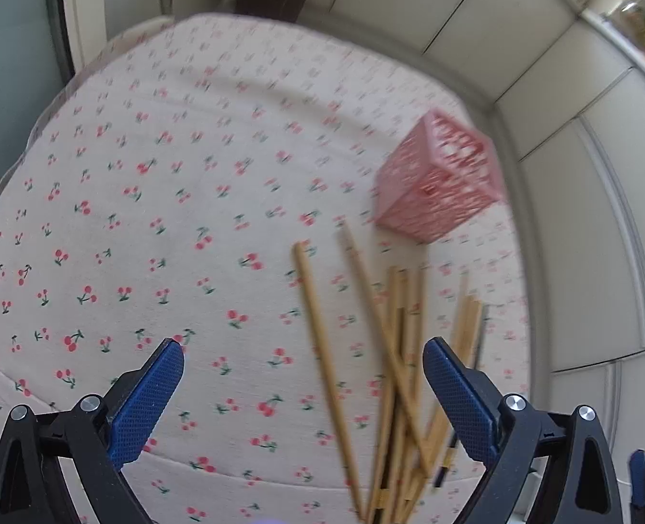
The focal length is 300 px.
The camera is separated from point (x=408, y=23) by 82 cm.
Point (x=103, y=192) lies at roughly 20 cm from the camera.
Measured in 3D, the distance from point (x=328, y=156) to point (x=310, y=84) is 12 cm.
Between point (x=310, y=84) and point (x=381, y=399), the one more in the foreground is point (x=381, y=399).
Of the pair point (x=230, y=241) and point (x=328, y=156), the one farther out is point (x=328, y=156).
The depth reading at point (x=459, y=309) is 28 cm.
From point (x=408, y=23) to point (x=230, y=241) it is 115 cm.
